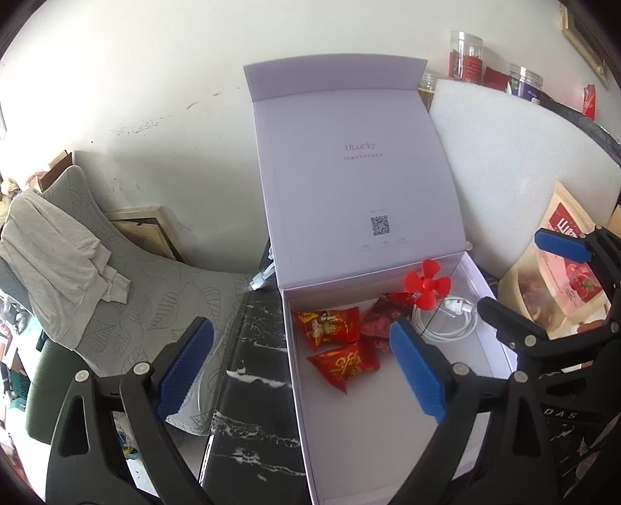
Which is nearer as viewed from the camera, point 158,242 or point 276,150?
point 276,150

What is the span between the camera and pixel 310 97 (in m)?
0.245

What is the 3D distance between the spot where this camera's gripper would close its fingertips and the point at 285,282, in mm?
102

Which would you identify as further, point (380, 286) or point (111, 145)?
point (111, 145)

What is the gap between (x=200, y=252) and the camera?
2.558 ft

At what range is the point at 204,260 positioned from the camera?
2.655 feet

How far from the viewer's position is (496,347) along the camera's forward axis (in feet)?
0.591

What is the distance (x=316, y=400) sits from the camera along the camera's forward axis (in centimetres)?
20.2

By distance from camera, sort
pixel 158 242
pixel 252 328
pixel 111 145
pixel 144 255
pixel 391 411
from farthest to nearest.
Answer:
pixel 158 242, pixel 144 255, pixel 111 145, pixel 252 328, pixel 391 411

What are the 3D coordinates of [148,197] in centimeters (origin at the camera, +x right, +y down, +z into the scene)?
(-48.0, -16.2, 62.1)

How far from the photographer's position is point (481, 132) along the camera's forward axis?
197 millimetres

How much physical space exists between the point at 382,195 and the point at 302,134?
109 mm

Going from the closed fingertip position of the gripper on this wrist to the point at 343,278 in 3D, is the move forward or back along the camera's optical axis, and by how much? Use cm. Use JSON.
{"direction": "forward", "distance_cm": 10.2}

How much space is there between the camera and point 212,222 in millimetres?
654

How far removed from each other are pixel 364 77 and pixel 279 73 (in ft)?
0.338

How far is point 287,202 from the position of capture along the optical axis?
23.6cm

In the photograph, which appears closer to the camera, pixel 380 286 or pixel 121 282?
pixel 380 286

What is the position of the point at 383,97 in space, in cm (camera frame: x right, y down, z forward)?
(10.2, -19.2, 24.4)

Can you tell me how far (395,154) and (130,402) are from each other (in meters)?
0.291

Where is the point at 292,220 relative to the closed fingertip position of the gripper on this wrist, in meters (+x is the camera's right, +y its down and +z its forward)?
(-0.010, -0.064, 0.104)

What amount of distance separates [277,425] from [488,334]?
24.9 centimetres

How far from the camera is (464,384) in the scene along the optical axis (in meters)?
0.057

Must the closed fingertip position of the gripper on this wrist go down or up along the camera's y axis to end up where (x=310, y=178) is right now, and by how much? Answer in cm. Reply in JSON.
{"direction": "up", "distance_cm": 10.7}

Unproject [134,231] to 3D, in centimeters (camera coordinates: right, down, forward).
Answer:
(-60.8, -6.5, 70.7)

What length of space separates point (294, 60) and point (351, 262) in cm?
22.5

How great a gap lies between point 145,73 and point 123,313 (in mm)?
647

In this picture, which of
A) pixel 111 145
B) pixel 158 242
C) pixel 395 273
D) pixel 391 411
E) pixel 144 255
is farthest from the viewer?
pixel 158 242
